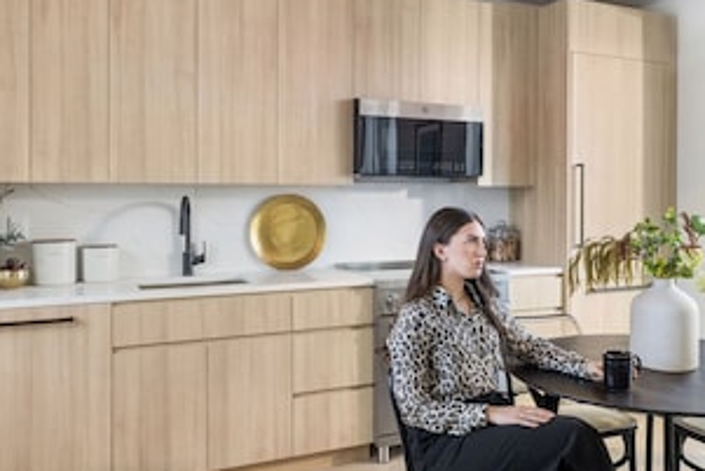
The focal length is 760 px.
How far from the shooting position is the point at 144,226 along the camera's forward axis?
3.99 m

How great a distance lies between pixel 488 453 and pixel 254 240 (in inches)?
92.9

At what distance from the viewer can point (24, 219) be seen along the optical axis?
12.4ft

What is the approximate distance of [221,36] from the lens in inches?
146

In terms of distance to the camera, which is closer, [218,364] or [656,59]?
[218,364]

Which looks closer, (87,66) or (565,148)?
(87,66)

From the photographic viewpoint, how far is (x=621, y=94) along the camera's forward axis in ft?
14.1

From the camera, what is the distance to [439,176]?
13.6 feet

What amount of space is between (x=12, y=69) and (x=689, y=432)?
10.1 feet

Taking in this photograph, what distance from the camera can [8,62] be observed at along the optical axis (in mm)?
3360

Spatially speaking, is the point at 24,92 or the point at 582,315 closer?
the point at 24,92

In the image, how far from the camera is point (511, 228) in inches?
183

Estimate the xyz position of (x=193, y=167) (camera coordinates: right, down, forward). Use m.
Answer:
(-0.73, -0.32, 3.69)

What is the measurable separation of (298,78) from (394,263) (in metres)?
1.24

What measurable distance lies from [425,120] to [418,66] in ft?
0.99

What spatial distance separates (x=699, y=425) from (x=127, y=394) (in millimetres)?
2334

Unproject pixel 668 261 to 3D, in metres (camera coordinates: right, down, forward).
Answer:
(1.02, 0.08, 2.34)

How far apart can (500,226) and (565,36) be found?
1210 millimetres

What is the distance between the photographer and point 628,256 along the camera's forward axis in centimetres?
251

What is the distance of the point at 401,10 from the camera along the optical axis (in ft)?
13.3

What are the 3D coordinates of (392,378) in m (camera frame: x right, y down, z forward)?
(0.13, 0.42, 2.26)
